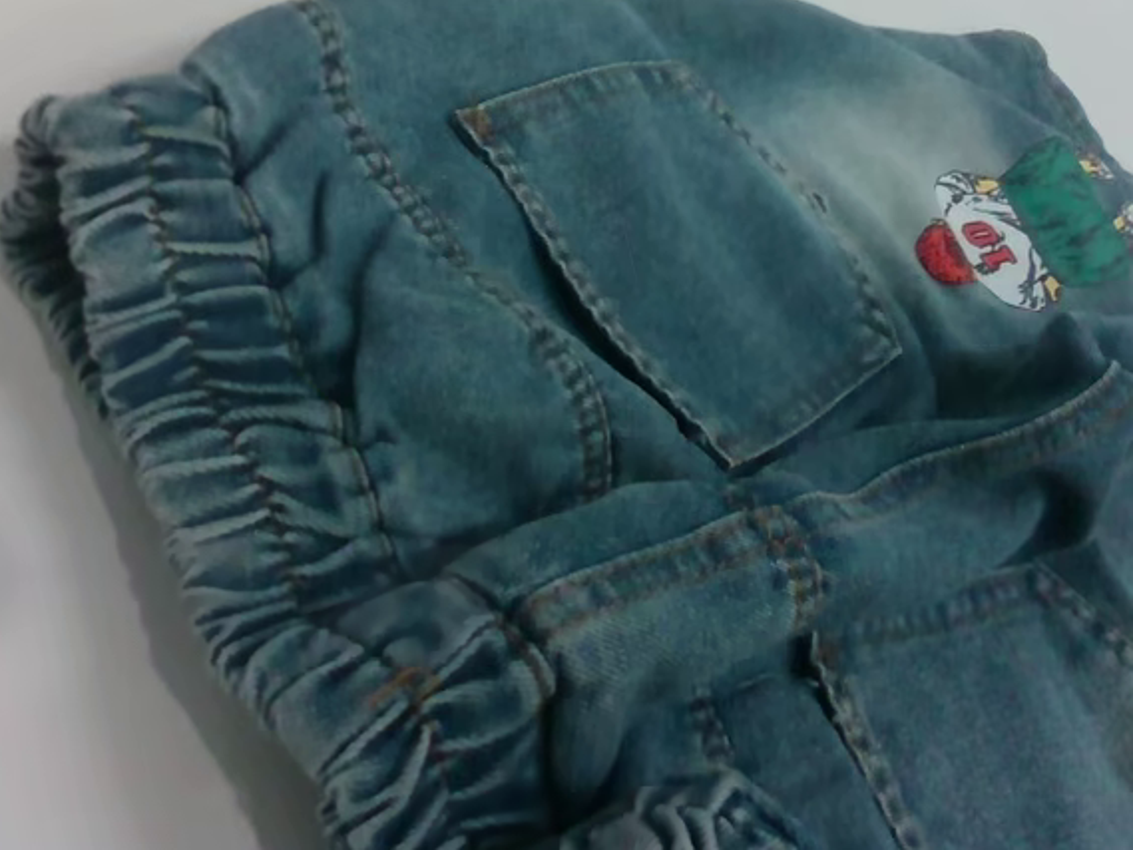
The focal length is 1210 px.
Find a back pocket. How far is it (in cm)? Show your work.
Location: (709, 267)
Edge pixels: (575, 74), (819, 416)
Apparent size = √((819 - 575)² + (416 - 74)²) = 420 px
Actual size ≈ 12.0 cm
Depth = focal length × actual size / apparent size = 1210 × 12.0 / 420 = 34.6 cm
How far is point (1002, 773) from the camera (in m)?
0.29
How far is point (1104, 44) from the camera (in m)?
0.62
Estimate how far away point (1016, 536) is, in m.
0.30
